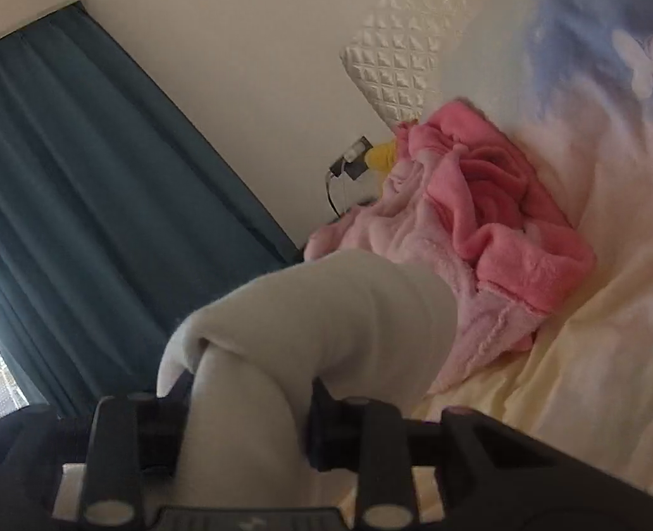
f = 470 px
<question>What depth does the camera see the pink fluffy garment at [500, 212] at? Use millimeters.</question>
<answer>420 mm</answer>
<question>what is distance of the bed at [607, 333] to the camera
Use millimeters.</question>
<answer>255 mm</answer>
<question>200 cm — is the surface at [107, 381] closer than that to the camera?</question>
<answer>yes</answer>
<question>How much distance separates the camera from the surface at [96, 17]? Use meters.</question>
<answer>1.903 m</answer>
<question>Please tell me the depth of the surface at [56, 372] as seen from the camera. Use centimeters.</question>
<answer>144.6 cm</answer>
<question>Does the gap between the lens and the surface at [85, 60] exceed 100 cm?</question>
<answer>yes</answer>
